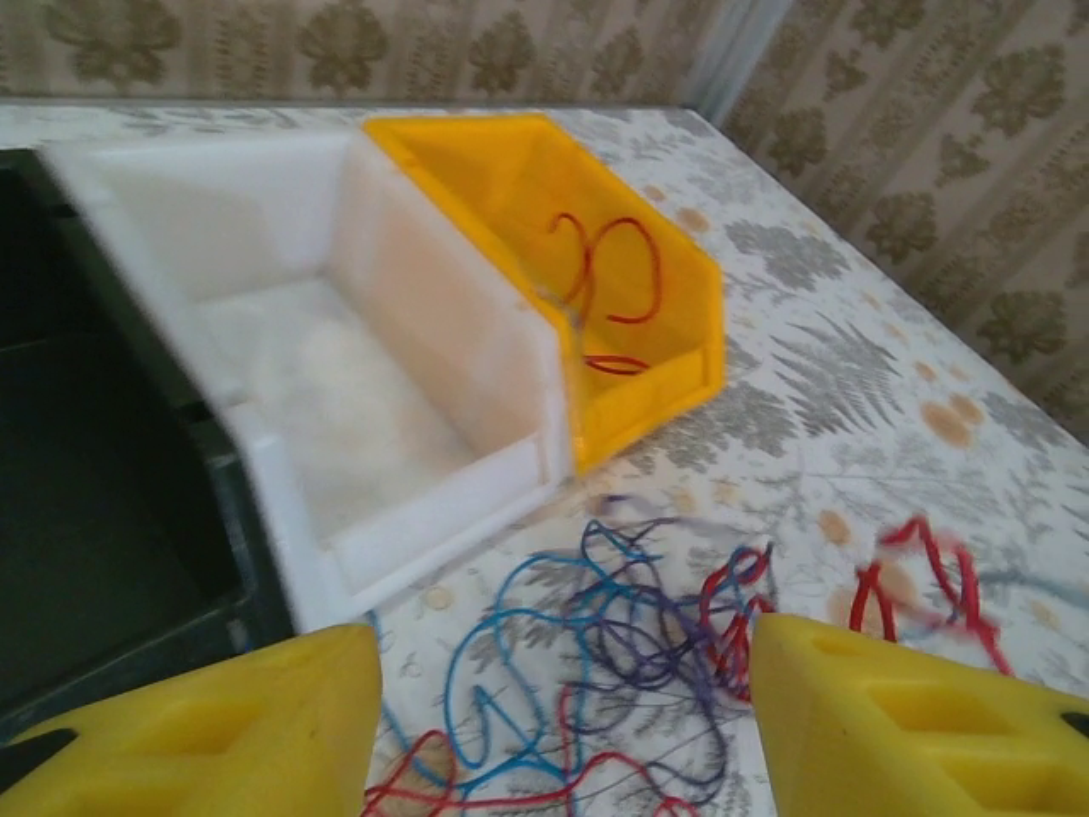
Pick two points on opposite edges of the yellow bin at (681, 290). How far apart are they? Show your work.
Actual size: about 18.1 cm
Edge pixels: (491, 117), (677, 414)
Apparent size = sqrt((677 - 491)^2 + (414 - 117)^2) = 350 px
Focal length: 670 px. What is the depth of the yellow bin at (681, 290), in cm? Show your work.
Depth = focal length * actual size / apparent size = 670 * 18.1 / 350 = 34.6 cm
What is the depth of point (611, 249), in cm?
36.0
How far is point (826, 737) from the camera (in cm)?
6.9
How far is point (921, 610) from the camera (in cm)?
33.8
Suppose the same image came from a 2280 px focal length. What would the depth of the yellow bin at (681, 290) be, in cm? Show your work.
Depth = focal length * actual size / apparent size = 2280 * 18.1 / 350 = 117.9 cm
